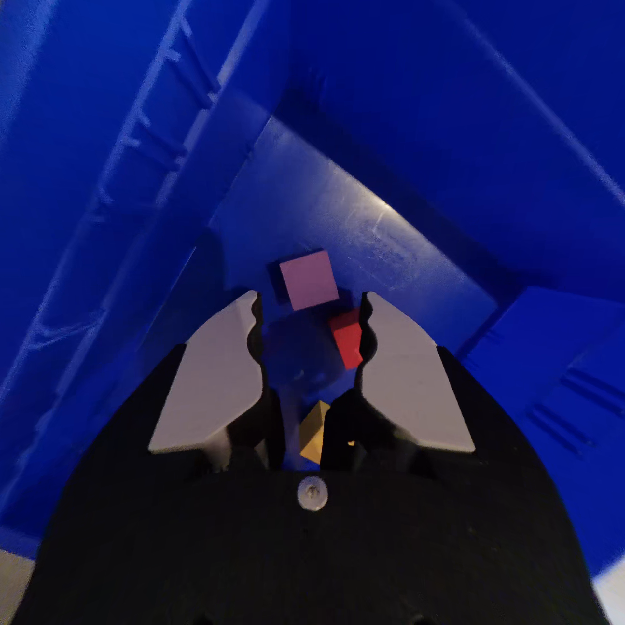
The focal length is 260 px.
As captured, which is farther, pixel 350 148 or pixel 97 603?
pixel 350 148

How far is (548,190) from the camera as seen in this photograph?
0.307ft

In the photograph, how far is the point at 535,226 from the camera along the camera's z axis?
0.375 feet

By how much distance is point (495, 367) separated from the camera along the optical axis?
0.520 feet

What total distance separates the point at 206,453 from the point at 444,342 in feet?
0.532

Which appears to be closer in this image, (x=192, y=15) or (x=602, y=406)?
(x=192, y=15)

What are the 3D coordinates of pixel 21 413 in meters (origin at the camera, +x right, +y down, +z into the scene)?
(-0.110, 0.038, 0.099)

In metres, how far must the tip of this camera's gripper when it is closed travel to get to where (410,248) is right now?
0.068

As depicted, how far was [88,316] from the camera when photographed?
0.099m

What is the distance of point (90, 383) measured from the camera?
0.135 metres

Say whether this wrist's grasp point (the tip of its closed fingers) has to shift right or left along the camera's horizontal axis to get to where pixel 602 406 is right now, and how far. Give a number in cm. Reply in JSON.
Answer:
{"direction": "right", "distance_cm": 12.5}

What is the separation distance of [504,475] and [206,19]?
0.132m

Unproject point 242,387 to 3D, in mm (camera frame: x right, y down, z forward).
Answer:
(-20, 22, 76)

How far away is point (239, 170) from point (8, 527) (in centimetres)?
22.1

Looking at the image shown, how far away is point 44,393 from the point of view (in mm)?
104

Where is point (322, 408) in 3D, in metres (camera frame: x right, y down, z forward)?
(0.006, 0.063, 0.172)

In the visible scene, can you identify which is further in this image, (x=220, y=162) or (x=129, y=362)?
(x=129, y=362)

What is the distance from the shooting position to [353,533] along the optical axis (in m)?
0.045

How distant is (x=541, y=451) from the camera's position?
4.80 inches

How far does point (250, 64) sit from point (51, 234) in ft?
0.281

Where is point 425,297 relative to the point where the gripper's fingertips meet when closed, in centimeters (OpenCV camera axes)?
(7.2, -0.2, 2.2)

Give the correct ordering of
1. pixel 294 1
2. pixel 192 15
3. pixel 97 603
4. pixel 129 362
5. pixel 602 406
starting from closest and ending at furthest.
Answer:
pixel 97 603 → pixel 192 15 → pixel 294 1 → pixel 602 406 → pixel 129 362

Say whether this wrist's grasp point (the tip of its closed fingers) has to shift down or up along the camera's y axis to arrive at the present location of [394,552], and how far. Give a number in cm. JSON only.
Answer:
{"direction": "down", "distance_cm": 4.7}

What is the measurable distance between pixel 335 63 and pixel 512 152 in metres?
0.074

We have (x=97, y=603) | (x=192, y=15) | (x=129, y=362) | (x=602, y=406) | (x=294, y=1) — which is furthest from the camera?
(x=129, y=362)

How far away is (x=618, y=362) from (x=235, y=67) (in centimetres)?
19.3

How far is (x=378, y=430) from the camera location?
0.069 metres
